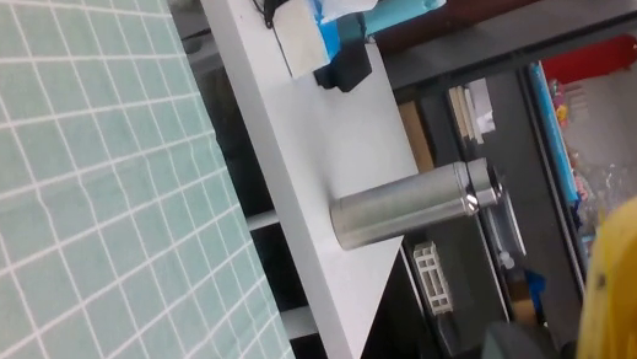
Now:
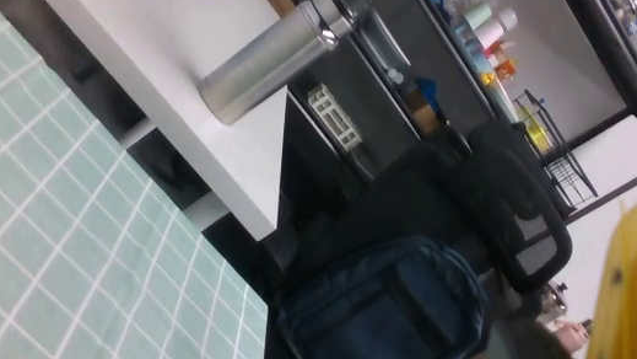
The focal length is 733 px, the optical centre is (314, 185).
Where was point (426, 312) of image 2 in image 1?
out of view
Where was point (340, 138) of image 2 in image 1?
[432, 300]
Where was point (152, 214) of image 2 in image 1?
[255, 309]
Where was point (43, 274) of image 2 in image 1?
[147, 330]
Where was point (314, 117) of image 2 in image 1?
[414, 271]
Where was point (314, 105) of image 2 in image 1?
[418, 259]
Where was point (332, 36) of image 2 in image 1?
[474, 202]
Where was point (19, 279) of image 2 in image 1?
[125, 326]
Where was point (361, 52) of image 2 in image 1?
[481, 226]
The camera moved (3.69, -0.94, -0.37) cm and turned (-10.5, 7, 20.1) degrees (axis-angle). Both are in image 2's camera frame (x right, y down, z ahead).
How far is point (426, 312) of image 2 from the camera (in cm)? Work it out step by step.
Match in image 1: out of view, so can't triangulate
Estimated depth ≈ 159.1 cm
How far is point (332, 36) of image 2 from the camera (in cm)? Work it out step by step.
Match in image 1: (474, 202)
Lens distortion: small
Without the rotation = (474, 202) rotated by (10.5, -7, -20.1) degrees = (358, 29)
Parallax in x = 358 - 332 = 26 px
Pixels from centre = 358 - 314 = 44 px
Depth = (focal length * move right - pixels from centre * move ahead) / parallax = (733 * 3.69 - 44 * (-0.37)) / 26 = (2704.77 - (-16.28)) / 26 = 2721.05 / 26 = 104.7 cm
